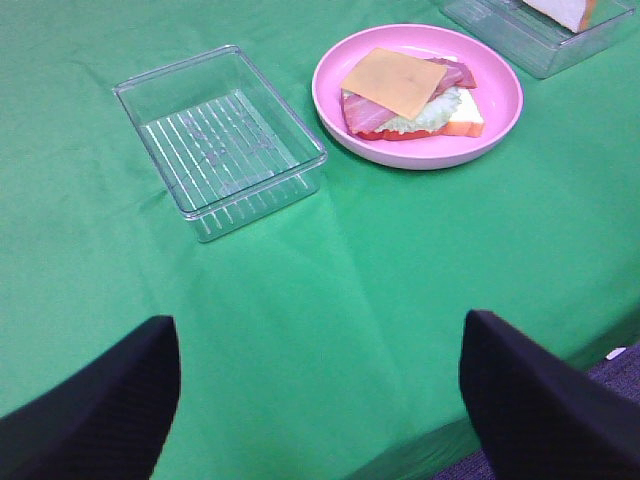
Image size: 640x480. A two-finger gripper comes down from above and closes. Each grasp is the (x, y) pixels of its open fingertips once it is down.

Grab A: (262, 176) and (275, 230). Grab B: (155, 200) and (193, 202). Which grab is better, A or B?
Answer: A

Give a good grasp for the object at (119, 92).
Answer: [[250, 121], [293, 101]]

